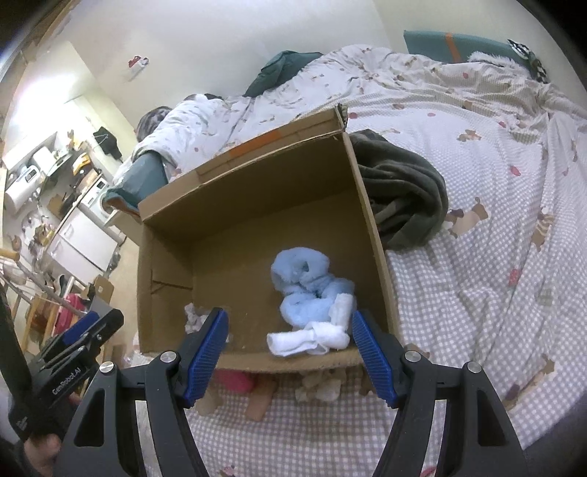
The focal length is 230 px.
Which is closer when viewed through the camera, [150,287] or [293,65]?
[150,287]

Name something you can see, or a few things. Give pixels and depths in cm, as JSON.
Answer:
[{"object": "white sock", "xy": [312, 338], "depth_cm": 17.9}, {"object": "grey-white crumpled cloth", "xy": [193, 317], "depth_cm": 27.4}, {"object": "open cardboard box", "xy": [257, 184], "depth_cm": 23.3}, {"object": "dark grey blanket", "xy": [404, 198], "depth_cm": 23.7}]

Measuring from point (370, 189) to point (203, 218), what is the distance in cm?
21.7

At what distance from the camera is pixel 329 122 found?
0.313 metres

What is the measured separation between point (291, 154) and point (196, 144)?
29.58 inches

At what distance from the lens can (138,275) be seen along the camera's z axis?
0.243 metres

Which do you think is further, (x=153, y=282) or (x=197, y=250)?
(x=197, y=250)

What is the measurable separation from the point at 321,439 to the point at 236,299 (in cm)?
20.2

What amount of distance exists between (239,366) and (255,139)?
0.347m

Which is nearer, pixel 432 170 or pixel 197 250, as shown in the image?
pixel 432 170

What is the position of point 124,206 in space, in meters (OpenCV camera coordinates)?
(-0.467, -0.134, 0.496)

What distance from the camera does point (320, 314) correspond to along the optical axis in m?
0.196

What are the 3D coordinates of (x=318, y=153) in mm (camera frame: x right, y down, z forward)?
(25, -94, 196)

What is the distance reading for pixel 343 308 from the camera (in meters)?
0.180

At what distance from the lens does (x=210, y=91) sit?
1.227 metres

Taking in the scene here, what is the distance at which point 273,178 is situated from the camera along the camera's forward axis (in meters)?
0.227

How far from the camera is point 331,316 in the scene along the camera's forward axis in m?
0.183

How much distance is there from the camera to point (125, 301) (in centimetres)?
146.4
